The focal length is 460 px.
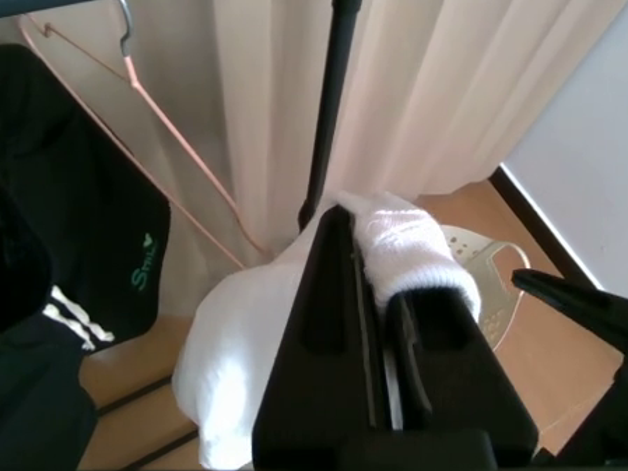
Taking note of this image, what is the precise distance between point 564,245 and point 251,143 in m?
1.19

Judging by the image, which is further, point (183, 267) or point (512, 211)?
point (512, 211)

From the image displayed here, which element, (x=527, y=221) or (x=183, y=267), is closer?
(x=183, y=267)

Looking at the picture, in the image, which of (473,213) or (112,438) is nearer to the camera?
(112,438)

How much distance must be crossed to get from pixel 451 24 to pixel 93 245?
0.70 metres

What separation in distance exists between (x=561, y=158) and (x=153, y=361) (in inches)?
53.82

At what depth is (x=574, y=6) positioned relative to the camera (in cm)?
94.6

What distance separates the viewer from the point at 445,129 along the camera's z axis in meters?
1.19

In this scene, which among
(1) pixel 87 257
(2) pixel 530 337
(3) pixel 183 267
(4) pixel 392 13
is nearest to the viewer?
(1) pixel 87 257

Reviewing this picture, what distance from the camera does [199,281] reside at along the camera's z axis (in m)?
1.31

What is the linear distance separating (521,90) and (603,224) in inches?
19.96

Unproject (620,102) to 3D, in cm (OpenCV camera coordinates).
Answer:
(79.2, -34.4, 114.6)

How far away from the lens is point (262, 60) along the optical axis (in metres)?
0.73

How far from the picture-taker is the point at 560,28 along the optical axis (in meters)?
1.00

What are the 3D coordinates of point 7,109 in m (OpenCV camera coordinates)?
(-0.263, -0.109, 0.404)

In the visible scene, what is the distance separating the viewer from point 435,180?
1497 millimetres

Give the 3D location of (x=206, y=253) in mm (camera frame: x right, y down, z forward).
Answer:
(-280, 47, 1215)

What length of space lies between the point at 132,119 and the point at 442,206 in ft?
4.02

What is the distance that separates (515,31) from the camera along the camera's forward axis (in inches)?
36.64

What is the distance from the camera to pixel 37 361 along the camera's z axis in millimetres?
456

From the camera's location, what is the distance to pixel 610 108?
1.18 metres

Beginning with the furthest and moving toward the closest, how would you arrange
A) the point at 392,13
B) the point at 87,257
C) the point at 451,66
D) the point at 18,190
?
the point at 451,66 > the point at 392,13 > the point at 87,257 > the point at 18,190

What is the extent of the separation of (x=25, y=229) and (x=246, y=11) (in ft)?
1.27
